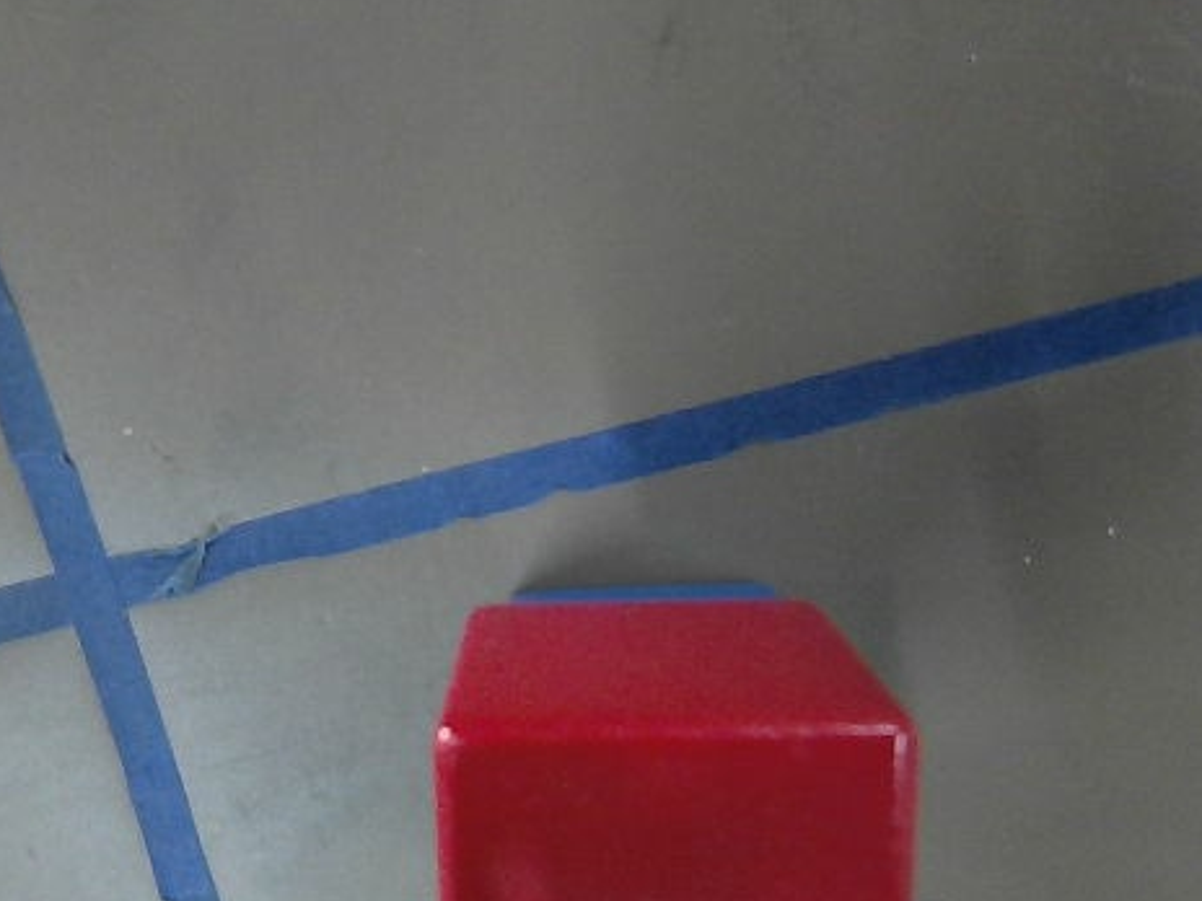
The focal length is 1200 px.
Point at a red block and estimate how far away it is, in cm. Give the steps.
Pixel: (674, 783)
Edges: (442, 873), (911, 867)
Apparent span = √((911 - 442)² + (873 - 867)²) = 469 px
Actual span ≈ 5.2 cm
Distance from the camera = focal length · actual span / apparent span = 1200 · 5.2 / 469 = 13.3 cm
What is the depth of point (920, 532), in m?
0.218
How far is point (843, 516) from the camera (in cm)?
21.7
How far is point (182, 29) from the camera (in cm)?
20.0
